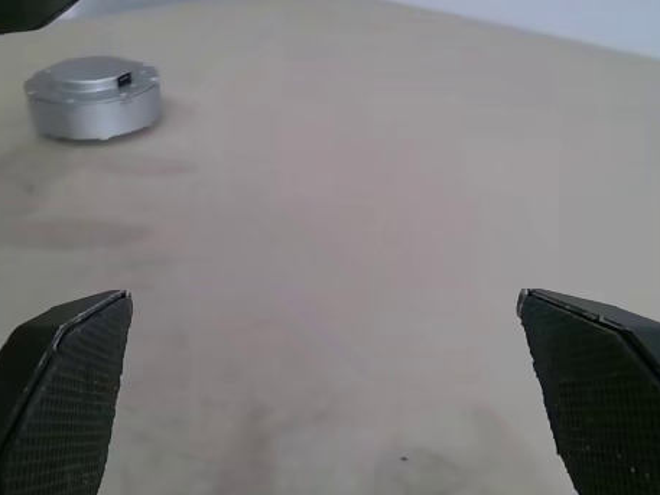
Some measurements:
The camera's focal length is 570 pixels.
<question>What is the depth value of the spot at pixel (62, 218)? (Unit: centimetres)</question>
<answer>It's about 29 cm away.</answer>
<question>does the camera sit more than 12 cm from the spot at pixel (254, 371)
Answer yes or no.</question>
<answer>Yes.</answer>
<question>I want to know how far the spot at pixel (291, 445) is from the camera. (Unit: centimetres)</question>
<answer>The depth is 18 cm.</answer>
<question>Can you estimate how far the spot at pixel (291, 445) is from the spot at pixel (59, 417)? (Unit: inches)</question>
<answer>approx 5 in</answer>
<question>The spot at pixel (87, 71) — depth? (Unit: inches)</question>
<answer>Around 15 in.</answer>
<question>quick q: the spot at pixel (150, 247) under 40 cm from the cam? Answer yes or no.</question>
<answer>Yes.</answer>
